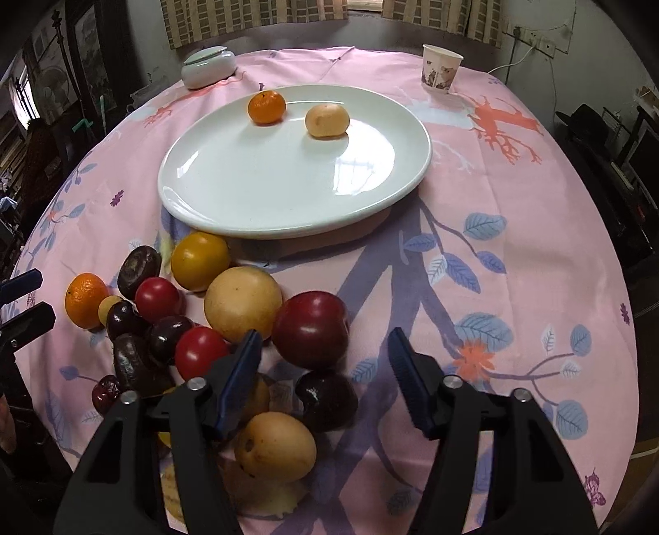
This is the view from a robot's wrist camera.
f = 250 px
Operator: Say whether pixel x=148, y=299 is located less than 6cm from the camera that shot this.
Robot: No
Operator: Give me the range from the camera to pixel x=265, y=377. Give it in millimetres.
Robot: 132mm
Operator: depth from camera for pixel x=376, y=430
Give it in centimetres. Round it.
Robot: 11cm
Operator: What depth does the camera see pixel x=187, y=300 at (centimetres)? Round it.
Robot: 16cm
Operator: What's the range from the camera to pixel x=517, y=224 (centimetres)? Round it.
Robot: 17cm
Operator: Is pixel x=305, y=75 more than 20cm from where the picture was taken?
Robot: Yes
